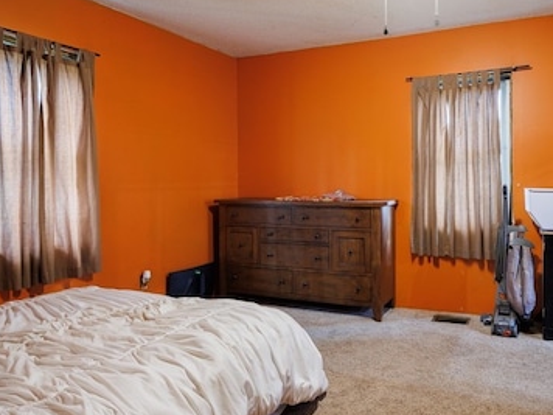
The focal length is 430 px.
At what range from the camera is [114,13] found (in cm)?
358

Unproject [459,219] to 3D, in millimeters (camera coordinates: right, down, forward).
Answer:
(1656, 111, 3653)

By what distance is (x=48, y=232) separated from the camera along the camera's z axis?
3.15 metres

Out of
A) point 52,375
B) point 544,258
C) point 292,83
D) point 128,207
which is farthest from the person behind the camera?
point 292,83

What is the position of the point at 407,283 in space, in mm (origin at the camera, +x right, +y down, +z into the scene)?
(1291, 733, 4044)

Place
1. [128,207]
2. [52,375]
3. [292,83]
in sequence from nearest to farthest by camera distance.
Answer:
[52,375], [128,207], [292,83]

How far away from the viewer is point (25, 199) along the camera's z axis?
9.93 feet

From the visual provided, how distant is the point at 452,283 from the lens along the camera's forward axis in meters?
3.80

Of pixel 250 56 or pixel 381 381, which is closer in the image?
pixel 381 381

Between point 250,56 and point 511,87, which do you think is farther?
point 250,56

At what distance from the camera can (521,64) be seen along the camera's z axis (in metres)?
3.35

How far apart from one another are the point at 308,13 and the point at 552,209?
252 cm

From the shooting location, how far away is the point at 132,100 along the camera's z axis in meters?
3.78

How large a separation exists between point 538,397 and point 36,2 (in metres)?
3.97

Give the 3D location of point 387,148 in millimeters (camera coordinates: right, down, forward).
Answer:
(1114, -587, 4072)

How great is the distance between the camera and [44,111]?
122 inches

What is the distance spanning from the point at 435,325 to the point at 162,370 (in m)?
2.58

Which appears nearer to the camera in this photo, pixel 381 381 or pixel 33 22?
pixel 381 381

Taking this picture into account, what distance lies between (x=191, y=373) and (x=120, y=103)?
267 cm

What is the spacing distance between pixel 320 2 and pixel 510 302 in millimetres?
2792

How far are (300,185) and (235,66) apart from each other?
1.58 metres

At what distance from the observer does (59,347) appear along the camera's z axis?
6.11ft

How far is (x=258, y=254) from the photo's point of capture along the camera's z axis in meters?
4.22
